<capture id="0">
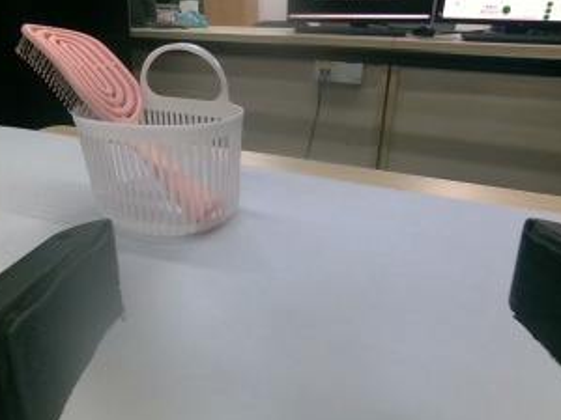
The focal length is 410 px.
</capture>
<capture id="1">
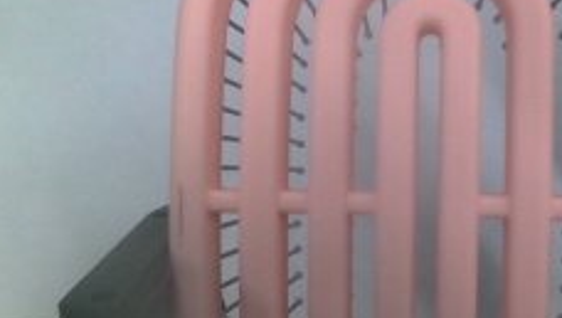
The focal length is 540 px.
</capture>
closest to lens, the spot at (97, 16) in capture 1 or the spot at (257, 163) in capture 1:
spot at (257, 163) in capture 1
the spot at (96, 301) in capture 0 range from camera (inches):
2.8
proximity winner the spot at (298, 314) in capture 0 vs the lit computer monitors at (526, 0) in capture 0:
spot at (298, 314) in capture 0
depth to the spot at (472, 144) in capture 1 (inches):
2.6
